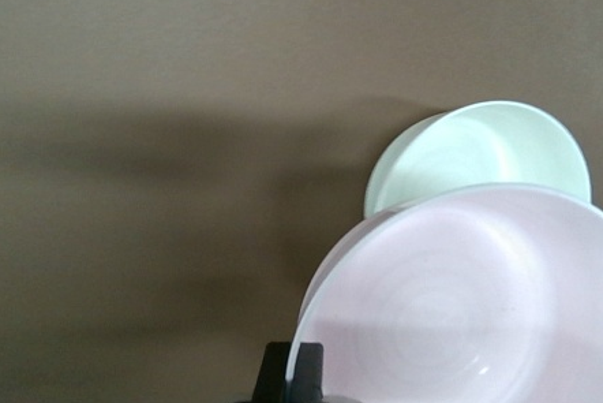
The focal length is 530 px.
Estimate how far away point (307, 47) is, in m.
0.260
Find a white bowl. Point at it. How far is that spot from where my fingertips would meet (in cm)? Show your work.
Where the fingertips would meet: at (293, 374), depth ~ 16.4 cm
White bowl: at (487, 141), depth ~ 29.4 cm
Forward = object depth - fingertip depth = 29.4 - 16.4 = 13.0 cm
Right of the fingertips ~ 10.0 cm
Down from the fingertips ~ -8.0 cm
Total distance = sqrt(forward**2 + right**2 + down**2) = sqrt(13.0**2 + 10.0**2 + (-8.0)**2) = 18.2 cm
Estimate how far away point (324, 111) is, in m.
0.271
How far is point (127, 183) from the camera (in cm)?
25.3
